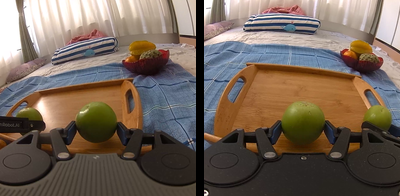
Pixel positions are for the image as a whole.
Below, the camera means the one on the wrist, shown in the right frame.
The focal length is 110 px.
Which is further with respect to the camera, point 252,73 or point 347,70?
point 347,70

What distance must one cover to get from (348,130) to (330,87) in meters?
0.210

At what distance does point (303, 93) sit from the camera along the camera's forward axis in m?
0.262

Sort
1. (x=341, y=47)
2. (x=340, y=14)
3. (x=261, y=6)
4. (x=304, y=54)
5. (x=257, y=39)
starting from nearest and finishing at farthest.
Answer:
(x=304, y=54) < (x=257, y=39) < (x=341, y=47) < (x=261, y=6) < (x=340, y=14)

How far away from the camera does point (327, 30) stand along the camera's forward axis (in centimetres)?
132.5

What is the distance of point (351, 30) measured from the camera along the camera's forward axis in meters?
1.309

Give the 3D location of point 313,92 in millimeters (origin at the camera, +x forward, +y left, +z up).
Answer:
(270, -27, 13)

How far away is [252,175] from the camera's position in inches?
1.64

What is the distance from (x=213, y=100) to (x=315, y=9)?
4.971ft

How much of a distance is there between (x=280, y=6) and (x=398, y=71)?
1.503 metres

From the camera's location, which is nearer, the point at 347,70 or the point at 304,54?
the point at 347,70

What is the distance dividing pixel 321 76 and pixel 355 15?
5.049ft

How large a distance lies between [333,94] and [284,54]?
0.273 metres

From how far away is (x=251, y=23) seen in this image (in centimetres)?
79.3

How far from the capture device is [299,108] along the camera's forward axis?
5.09 inches

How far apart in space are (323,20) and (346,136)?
1589 millimetres

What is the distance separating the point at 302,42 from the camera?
2.106ft

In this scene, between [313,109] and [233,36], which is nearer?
[313,109]

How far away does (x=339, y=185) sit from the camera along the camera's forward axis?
0.122 ft

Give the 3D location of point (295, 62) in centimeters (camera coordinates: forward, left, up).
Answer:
(39.0, 2.4, 12.7)

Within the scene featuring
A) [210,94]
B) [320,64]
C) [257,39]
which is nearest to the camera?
[210,94]

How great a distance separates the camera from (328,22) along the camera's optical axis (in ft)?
4.108

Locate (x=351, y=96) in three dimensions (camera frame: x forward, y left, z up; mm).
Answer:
(282, -133, 4)
